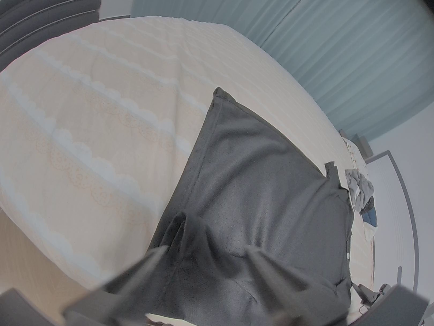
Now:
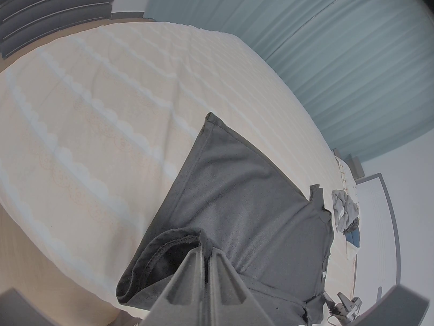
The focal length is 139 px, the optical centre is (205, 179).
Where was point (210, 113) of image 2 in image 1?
[217, 88]
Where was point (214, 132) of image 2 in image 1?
[224, 107]
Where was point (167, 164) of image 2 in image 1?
[180, 138]
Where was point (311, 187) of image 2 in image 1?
[326, 165]
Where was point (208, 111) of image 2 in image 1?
[215, 86]
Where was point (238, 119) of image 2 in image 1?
[245, 97]
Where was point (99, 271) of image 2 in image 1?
[108, 268]
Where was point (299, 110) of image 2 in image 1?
[301, 92]
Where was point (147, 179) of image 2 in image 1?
[159, 154]
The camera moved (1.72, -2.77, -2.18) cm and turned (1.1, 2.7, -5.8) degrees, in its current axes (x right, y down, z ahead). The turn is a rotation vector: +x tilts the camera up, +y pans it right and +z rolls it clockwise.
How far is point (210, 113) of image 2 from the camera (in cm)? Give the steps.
Match in image 1: (217, 88)
Lens distortion: too large to triangulate
Estimated depth: about 24.2 cm
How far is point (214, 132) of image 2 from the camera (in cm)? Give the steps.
Match in image 1: (224, 107)
Lens distortion: too large to triangulate
Estimated depth: about 23.4 cm
